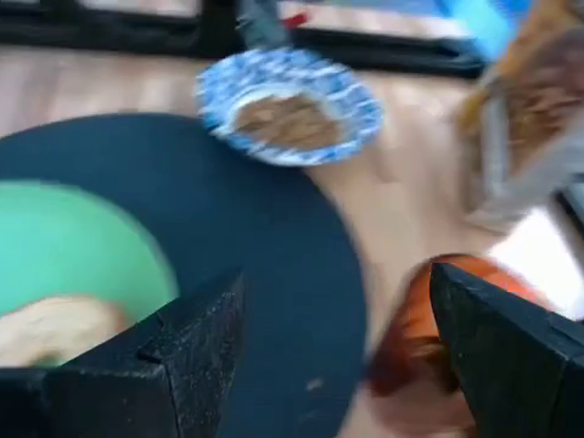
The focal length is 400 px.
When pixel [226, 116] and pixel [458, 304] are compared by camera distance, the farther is pixel [226, 116].
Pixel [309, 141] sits 41.1 cm from the camera.
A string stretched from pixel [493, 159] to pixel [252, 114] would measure 24.9 cm.
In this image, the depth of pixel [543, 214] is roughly 41.7 cm.
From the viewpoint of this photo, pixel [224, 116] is 39.9 cm away.
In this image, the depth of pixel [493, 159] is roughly 37.9 cm.
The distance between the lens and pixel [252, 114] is 42.3 cm.
